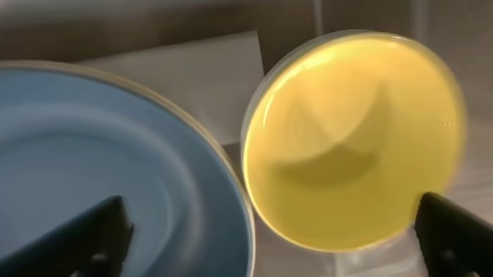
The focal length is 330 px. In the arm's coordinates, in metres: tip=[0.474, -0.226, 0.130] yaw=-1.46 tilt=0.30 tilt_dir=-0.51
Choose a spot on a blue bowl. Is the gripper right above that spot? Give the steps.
Blue bowl: at (70, 137)
Spot straight below the gripper: (242, 106)
Gap right in the image: about -0.099 m
Gap up in the image: about -0.009 m
Image right, in the arm's axes = (cos(yaw), sin(yaw)) = (cos(-1.46), sin(-1.46)) = (0.111, -0.994)
Image up, in the arm's axes = (-sin(yaw), cos(yaw)) = (0.994, 0.111)
Move = gap right * image right + gap up * image up = -0.099 * (0.111, -0.994) + (-0.009) * (0.994, 0.111) = (-0.020, 0.097) m
Goal = tip + move = (0.474, -0.226) + (-0.020, 0.097) = (0.454, -0.129) m
Length of the move = sqrt((-0.020)^2 + 0.097^2) = 0.099 m
Lined up (within 0.02 m)? 0.099 >= 0.02, so no
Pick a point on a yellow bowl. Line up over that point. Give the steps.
Yellow bowl: at (354, 127)
Spot straight below the gripper: (242, 106)
Gap right in the image: about 0.071 m
Gap up in the image: about -0.012 m
Image right, in the arm's axes = (cos(yaw), sin(yaw)) = (cos(-1.46), sin(-1.46)) = (0.111, -0.994)
Image up, in the arm's axes = (-sin(yaw), cos(yaw)) = (0.994, 0.111)
Move = gap right * image right + gap up * image up = 0.071 * (0.111, -0.994) + (-0.012) * (0.994, 0.111) = (-0.004, -0.072) m
Goal = tip + move = (0.474, -0.226) + (-0.004, -0.072) = (0.470, -0.298) m
Length of the move = sqrt((-0.004)^2 + (-0.072)^2) = 0.072 m
Lined up before moving (within 0.02 m)? 0.072 >= 0.02, so no
